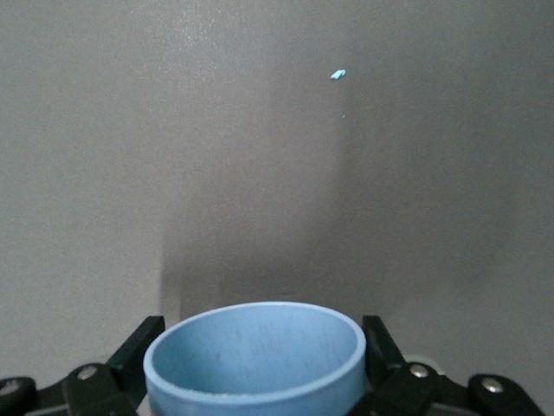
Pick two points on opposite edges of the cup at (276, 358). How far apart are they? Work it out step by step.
True size ≈ 7.5 cm
Edge pixels: (144, 358), (363, 358)
Size in the image = 363 - 144 = 219 px
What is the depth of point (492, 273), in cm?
16.2
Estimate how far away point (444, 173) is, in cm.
16.4
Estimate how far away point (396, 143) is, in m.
0.164
